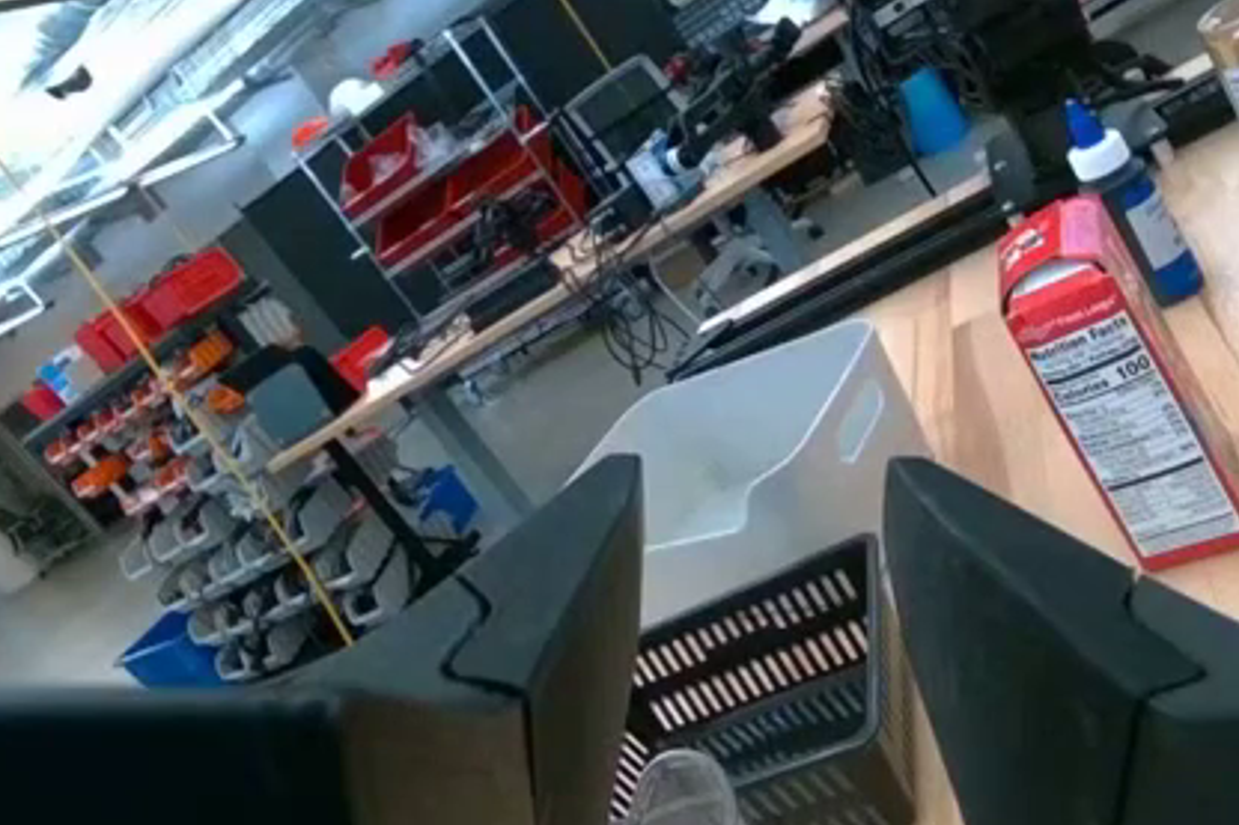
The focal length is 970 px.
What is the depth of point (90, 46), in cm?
442.3
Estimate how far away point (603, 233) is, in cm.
232.1
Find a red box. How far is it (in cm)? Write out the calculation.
Pixel: (1079, 311)
Endpoints: (1062, 423), (1180, 360)
Span in the image = √((1180 − 1062)² + (423 − 360)²) = 134 px
Physical span ≈ 4.4 cm
Distance = focal length × physical span / span in the image = 970 × 4.4 / 134 = 31.9 cm
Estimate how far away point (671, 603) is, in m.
0.513
